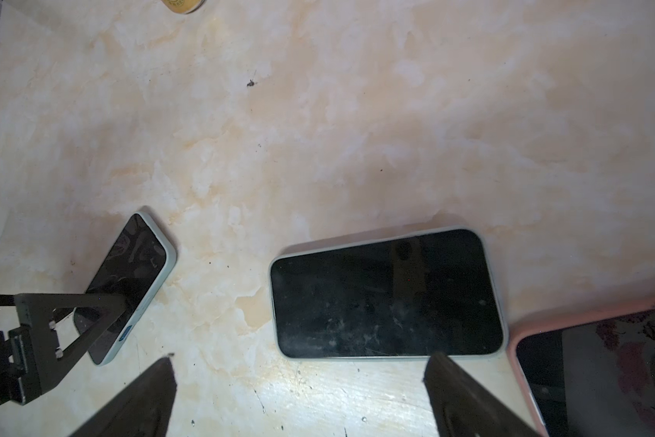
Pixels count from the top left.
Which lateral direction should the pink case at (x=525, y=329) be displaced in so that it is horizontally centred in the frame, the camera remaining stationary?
Left
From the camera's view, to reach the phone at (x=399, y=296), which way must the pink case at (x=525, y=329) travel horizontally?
Left
